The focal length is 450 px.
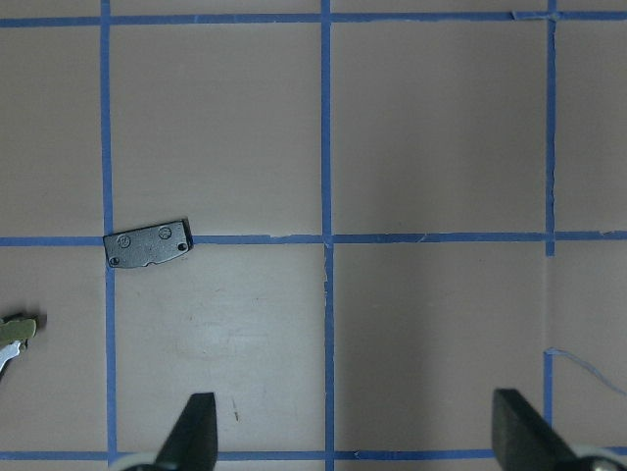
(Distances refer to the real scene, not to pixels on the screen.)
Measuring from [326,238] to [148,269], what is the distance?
0.198 meters

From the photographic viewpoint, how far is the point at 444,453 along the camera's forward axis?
501 millimetres

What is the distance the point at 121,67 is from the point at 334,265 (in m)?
0.316

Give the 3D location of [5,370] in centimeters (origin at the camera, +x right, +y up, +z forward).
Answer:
(-34.4, -14.7, 50.1)

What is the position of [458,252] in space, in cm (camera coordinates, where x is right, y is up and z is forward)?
(15.5, -1.7, 49.7)

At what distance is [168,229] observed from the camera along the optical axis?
0.488 metres

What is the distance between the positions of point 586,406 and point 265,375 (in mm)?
356

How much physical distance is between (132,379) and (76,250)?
0.505 feet

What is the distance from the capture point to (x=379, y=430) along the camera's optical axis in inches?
19.74

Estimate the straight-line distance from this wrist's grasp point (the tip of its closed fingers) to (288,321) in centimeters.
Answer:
34.3

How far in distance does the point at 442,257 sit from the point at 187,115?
31.8 centimetres

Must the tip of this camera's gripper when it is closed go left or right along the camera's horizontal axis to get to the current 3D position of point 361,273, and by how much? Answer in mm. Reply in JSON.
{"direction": "right", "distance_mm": 38}

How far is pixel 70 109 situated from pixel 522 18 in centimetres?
50.1

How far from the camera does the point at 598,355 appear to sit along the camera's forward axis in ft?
1.637

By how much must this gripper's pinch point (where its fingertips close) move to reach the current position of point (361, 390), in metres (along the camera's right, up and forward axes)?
(0.038, -0.111, 0.340)

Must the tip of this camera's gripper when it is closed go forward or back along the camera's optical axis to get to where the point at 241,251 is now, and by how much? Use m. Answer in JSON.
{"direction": "forward", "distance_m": 0.337}

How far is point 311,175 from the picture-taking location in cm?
49.5

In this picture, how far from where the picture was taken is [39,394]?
0.502 metres

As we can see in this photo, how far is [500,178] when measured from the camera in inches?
19.47

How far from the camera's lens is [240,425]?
50.2cm

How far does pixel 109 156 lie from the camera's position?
0.495 metres

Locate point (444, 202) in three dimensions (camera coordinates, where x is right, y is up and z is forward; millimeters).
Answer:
(140, 38, 496)
